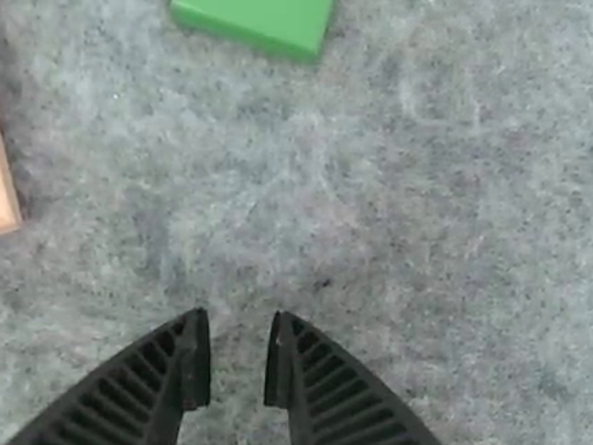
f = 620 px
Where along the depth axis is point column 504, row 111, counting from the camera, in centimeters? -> around 16.5 cm
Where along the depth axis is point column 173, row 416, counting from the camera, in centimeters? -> around 10.6 cm
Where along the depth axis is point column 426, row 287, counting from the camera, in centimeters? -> around 15.6 cm
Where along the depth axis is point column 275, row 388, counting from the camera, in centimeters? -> around 12.6 cm
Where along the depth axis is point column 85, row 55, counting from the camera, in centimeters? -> around 14.4 cm
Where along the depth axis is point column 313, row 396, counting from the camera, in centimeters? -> around 11.0 cm
